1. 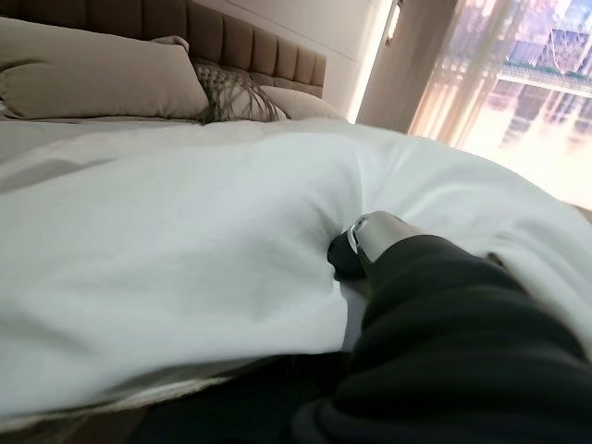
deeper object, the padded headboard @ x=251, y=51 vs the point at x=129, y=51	The padded headboard @ x=251, y=51.
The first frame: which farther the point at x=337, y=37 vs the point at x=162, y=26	The point at x=337, y=37.
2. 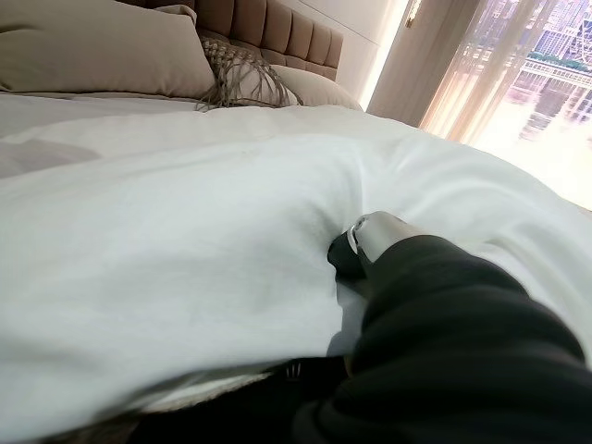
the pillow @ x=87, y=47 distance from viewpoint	701 mm.
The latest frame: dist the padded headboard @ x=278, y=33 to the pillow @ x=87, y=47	1008 mm.
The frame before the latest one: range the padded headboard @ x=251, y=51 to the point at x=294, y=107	392 mm.
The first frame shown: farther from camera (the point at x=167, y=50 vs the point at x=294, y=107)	The point at x=294, y=107.
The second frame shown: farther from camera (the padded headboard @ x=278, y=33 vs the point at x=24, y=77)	The padded headboard @ x=278, y=33.
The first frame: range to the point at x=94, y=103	766 mm.
